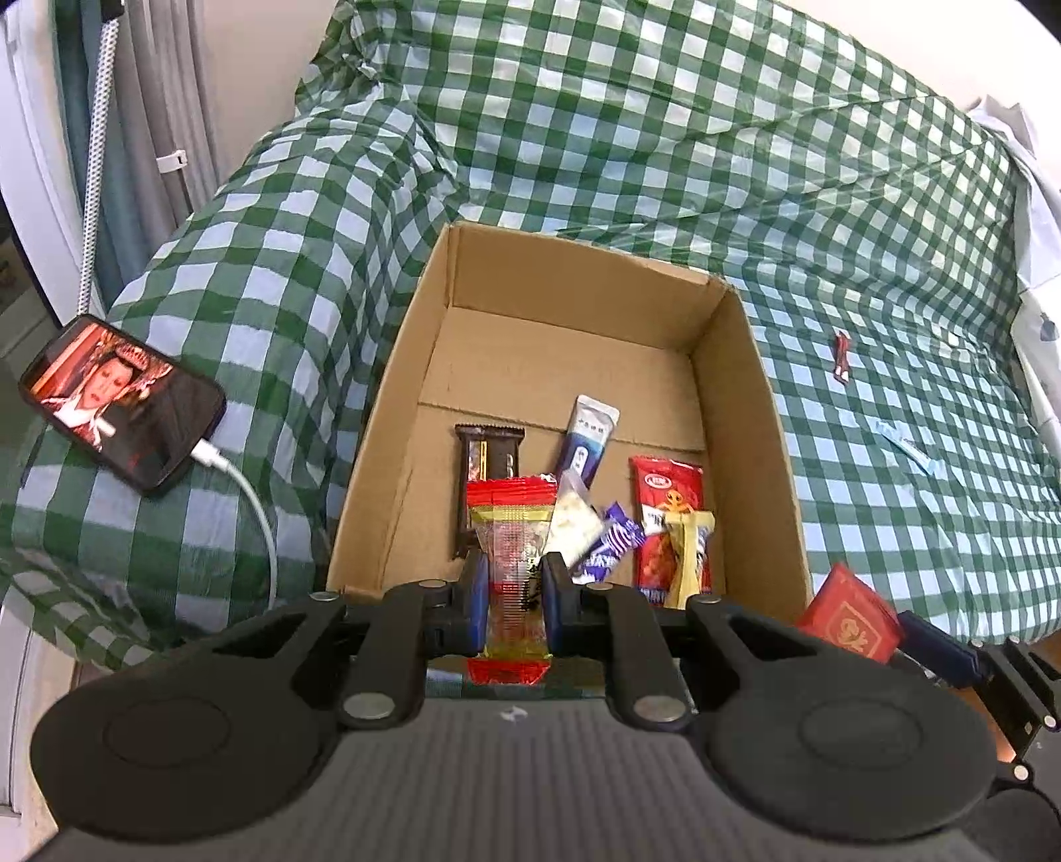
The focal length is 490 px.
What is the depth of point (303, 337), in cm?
32.3
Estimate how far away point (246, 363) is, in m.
0.278
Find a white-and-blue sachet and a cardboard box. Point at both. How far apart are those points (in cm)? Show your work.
White-and-blue sachet: pixel (585, 439), depth ~ 41.7 cm
Cardboard box: pixel (755, 398), depth ~ 37.0 cm
Offset in the image plane ~ 14.1 cm
Depth offset = 41.7 - 37.0 = 4.7 cm
Distance = sqrt(offset in the image plane**2 + depth offset**2) = sqrt(14.1**2 + 4.7**2) = 14.9 cm
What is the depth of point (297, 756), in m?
0.046
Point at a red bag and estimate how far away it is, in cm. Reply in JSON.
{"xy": [664, 504], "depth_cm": 38.9}
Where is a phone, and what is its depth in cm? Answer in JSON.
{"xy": [118, 404], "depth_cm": 21.5}
